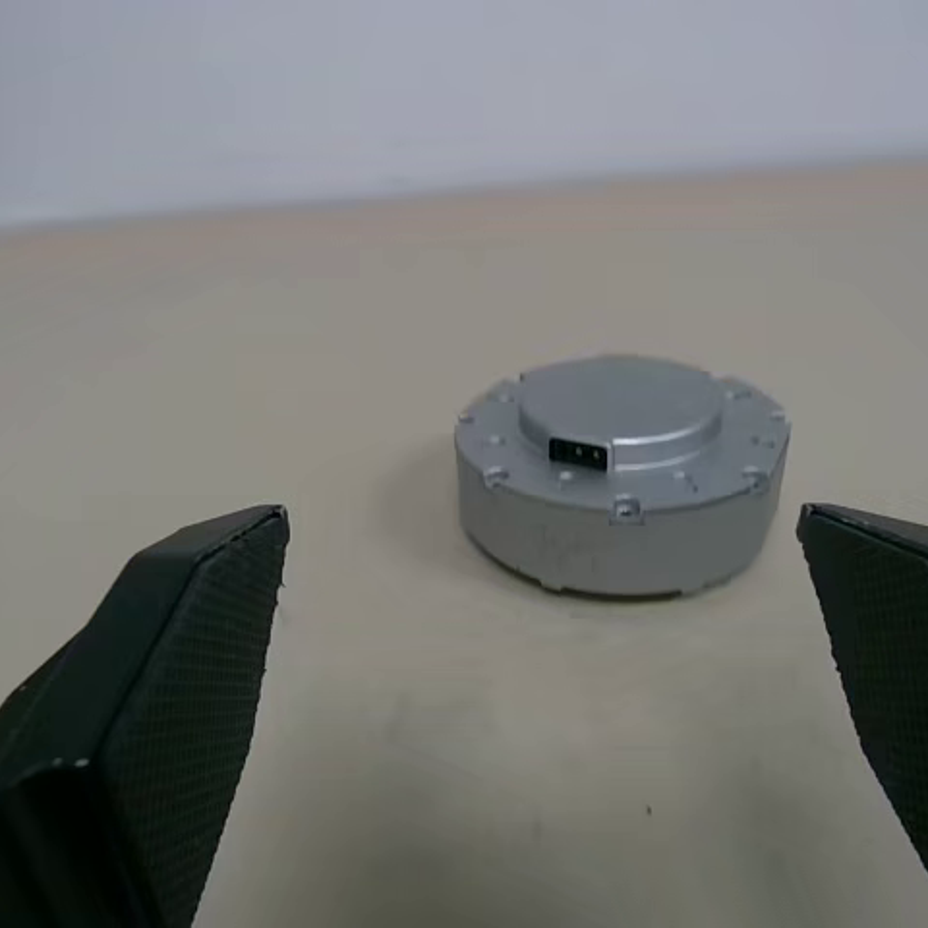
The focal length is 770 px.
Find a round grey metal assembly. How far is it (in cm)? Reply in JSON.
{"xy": [619, 474], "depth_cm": 17.4}
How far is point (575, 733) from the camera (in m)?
0.144
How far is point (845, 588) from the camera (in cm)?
8.9
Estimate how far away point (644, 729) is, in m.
0.142
